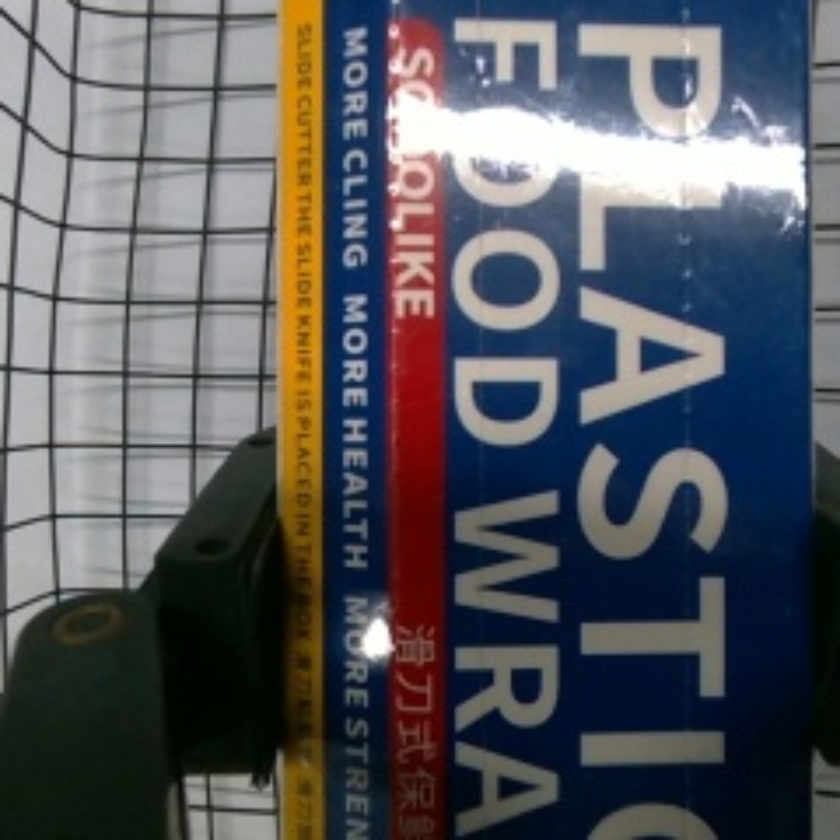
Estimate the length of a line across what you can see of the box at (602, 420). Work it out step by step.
Actual span ≈ 4.3 cm
Edge pixels: (281, 420), (810, 420)
Span in the image = 810 - 281 = 529 px
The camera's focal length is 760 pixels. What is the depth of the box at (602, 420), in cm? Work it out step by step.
Depth = focal length · actual span / span in the image = 760 · 4.3 / 529 = 6.2 cm
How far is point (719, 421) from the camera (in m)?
0.062
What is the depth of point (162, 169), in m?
0.140
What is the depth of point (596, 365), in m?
0.062
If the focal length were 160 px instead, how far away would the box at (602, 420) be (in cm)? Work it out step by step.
Depth = focal length · actual span / span in the image = 160 · 4.3 / 529 = 1.3 cm
